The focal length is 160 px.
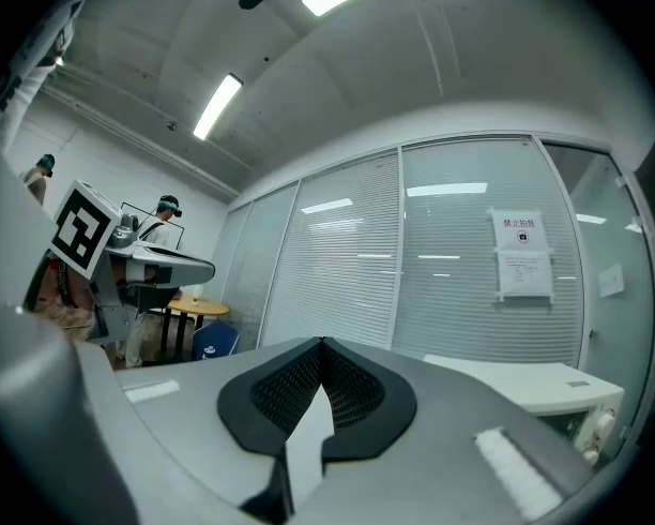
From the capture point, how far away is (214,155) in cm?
248.7

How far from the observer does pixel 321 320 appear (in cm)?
104.5

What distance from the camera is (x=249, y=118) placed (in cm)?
190.9

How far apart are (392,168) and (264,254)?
144.1 centimetres

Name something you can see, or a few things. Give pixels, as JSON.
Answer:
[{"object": "oven", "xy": [542, 384]}]

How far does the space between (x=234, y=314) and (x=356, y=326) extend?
1520 millimetres

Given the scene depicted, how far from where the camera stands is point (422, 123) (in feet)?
3.270

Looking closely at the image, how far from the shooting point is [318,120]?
193.3 cm

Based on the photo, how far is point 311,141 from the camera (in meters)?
1.850

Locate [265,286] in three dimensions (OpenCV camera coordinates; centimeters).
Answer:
(-59.1, 23.3, 148.9)

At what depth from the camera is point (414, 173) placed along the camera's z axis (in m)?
0.951

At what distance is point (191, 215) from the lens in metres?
2.475

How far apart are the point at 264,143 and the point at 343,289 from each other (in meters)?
2.937

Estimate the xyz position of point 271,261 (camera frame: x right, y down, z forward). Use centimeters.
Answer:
(-55.7, -0.5, 155.1)

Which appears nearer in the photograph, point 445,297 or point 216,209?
point 445,297

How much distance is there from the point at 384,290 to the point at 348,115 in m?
2.118

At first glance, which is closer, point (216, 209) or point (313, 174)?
point (313, 174)
